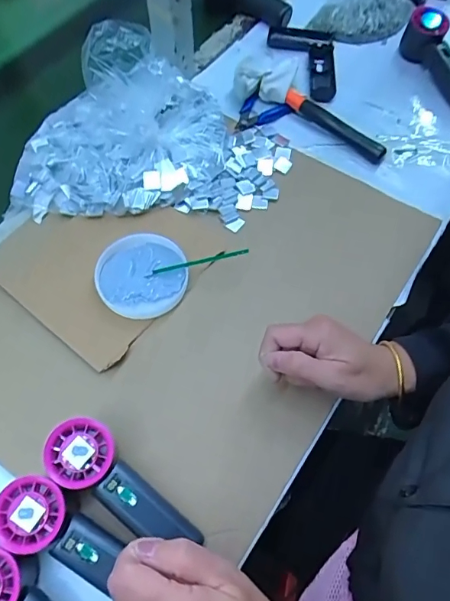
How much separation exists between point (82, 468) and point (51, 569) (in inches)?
3.69

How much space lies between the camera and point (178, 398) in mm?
489

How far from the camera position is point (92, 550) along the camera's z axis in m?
0.362

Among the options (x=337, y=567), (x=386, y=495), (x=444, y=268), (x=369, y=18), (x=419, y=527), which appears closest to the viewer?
(x=419, y=527)

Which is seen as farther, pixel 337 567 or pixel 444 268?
pixel 444 268

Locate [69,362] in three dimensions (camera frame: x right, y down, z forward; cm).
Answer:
(-15.8, 6.4, 46.1)

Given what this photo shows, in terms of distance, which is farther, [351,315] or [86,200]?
[351,315]

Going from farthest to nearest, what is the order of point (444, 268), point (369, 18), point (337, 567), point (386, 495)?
point (444, 268) → point (369, 18) → point (337, 567) → point (386, 495)

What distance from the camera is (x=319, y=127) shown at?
2.070 feet

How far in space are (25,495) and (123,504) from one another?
7.9 centimetres

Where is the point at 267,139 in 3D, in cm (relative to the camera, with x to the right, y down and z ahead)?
(5.6, -21.5, 61.9)

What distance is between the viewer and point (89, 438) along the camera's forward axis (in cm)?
38.8

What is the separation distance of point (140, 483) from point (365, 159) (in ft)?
1.585

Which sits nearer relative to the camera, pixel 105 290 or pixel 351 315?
pixel 105 290

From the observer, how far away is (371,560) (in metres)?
0.351

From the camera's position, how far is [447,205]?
569 millimetres

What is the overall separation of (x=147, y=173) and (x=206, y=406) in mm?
285

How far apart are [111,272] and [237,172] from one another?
0.702 feet

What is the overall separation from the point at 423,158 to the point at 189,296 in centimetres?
36.9

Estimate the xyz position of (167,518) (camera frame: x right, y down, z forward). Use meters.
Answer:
(-0.048, 0.184, 0.379)

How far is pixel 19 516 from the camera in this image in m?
0.356

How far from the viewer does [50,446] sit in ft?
1.262

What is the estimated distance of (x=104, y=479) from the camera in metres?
0.381
